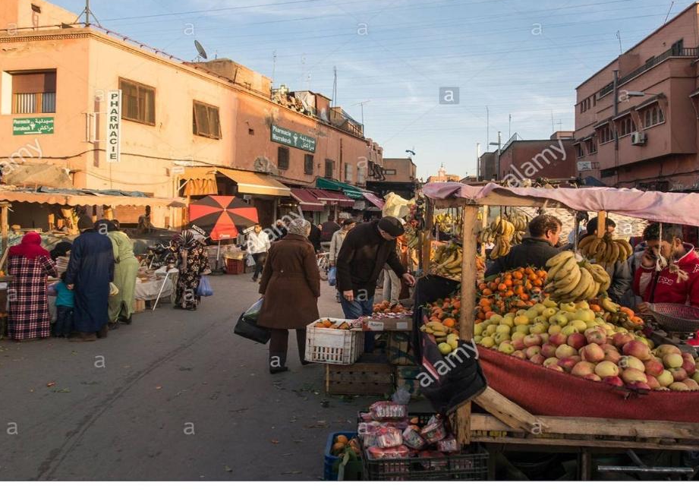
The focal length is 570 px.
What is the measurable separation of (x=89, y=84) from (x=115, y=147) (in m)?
2.09

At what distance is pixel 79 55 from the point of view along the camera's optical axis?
18.0 metres

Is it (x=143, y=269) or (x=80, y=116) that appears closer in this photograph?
(x=143, y=269)

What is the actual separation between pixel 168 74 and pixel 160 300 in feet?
36.0

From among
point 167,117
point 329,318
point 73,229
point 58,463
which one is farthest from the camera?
point 167,117

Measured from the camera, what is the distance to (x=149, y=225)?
1943 centimetres

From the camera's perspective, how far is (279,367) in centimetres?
741

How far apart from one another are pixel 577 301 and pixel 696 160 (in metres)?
26.3

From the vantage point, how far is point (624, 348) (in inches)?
159

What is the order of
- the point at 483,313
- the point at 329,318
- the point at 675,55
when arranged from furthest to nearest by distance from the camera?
the point at 675,55 → the point at 329,318 → the point at 483,313

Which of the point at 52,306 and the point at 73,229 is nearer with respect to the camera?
the point at 52,306

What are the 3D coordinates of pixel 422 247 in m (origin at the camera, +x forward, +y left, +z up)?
(8.81, -1.13, -0.03)

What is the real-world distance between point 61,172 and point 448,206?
49.0 feet

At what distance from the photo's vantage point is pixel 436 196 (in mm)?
4648

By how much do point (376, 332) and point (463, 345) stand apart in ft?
9.05

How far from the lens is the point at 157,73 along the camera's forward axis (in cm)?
2059

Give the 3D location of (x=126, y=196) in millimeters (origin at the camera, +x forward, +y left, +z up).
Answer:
(15702, 6179, 1375)

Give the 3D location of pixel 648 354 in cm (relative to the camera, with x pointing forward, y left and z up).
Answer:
(394, -209, -75)

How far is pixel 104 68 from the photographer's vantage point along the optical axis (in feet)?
60.4

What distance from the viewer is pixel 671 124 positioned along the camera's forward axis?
26995mm

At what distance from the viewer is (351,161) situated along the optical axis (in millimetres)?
42236

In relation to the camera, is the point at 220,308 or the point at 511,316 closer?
the point at 511,316

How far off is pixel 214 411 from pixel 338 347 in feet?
4.86
